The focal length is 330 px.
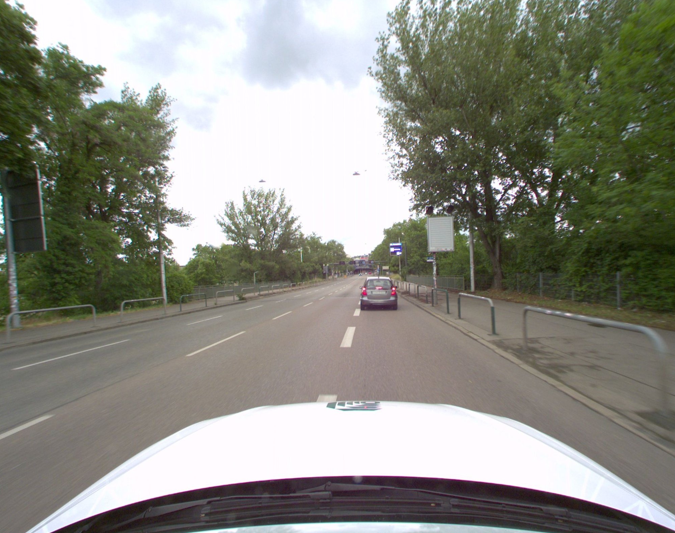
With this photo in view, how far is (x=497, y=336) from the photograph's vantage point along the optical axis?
748 cm

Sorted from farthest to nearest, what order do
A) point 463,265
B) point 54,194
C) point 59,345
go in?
1. point 463,265
2. point 54,194
3. point 59,345

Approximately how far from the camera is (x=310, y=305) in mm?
18556

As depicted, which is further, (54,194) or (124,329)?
(54,194)

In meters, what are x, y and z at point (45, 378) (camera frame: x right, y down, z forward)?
(-4.91, 1.87, 5.63)

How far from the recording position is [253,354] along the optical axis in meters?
6.66

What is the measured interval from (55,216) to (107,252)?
2785 mm

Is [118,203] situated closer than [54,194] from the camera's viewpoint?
No

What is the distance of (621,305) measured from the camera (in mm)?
10445

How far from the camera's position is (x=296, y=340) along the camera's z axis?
26.0 feet

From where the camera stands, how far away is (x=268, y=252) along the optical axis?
53.7 meters

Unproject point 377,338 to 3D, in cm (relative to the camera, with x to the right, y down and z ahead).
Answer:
(101, 177, 798)

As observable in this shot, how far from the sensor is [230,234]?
53431 mm

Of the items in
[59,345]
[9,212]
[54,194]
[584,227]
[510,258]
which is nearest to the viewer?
[59,345]

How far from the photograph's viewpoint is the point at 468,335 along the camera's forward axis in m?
8.11

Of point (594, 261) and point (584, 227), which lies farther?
point (594, 261)

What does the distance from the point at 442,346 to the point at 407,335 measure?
151 cm

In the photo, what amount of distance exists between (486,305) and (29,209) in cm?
1870

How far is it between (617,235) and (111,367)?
13.9 metres

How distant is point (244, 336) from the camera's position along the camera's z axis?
878cm

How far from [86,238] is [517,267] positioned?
81.4ft

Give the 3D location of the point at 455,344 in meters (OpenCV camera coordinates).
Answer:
(2.62, 1.71, 7.12)

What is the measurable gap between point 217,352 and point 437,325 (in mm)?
6397
